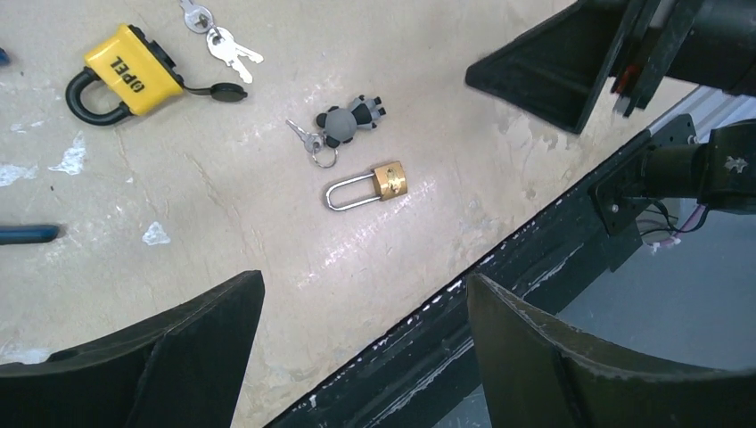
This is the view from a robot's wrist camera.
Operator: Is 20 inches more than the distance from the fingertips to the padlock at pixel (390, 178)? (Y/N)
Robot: Y
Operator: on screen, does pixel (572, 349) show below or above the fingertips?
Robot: below
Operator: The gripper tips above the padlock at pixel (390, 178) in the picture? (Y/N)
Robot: N
